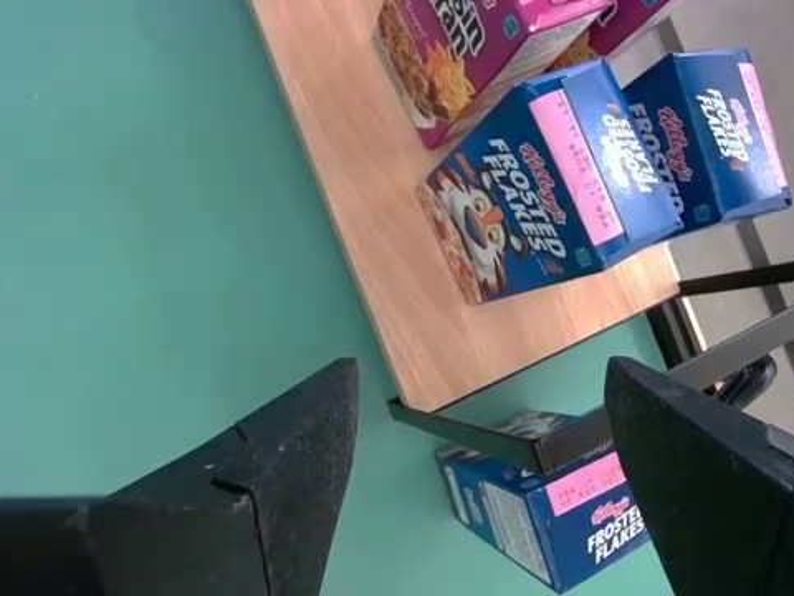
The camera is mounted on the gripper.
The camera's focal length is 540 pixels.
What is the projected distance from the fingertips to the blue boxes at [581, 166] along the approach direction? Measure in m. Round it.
~0.10 m
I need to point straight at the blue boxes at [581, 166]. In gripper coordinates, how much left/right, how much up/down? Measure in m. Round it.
Right by 0.04 m, then up by 0.03 m
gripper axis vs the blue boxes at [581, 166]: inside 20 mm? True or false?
False
